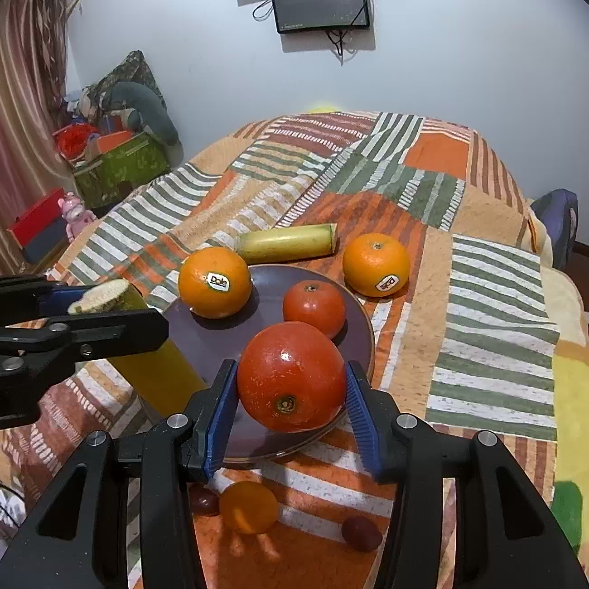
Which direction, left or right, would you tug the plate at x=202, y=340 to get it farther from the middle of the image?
left
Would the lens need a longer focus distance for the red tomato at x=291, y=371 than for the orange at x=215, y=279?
no
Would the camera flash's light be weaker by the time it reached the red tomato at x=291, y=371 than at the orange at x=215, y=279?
no
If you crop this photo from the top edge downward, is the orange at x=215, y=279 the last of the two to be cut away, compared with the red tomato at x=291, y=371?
no
